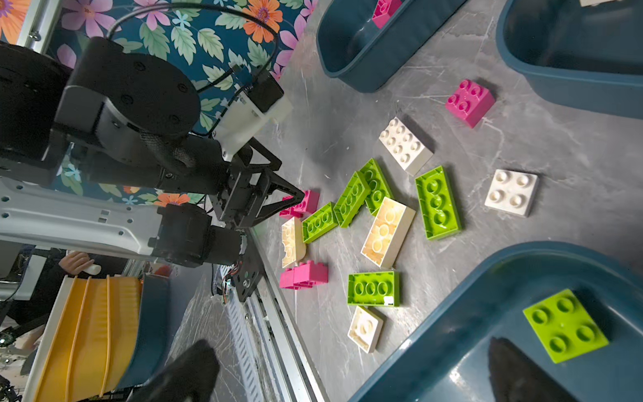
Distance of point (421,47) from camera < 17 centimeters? no
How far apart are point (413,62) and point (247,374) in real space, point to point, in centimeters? 47.8 centimeters
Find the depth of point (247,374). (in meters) 0.430 meters
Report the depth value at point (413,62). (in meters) 0.347 meters
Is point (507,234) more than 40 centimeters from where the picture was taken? no
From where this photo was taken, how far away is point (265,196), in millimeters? 311 millimeters
